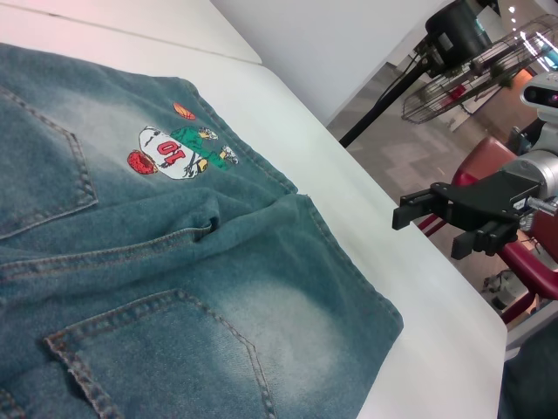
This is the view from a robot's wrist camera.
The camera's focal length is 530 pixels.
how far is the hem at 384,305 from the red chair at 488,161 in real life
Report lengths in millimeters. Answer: 1237
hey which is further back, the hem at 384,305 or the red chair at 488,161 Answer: red chair
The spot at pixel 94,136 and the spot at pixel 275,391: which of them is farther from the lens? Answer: spot at pixel 94,136
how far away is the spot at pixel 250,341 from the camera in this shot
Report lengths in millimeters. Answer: 374
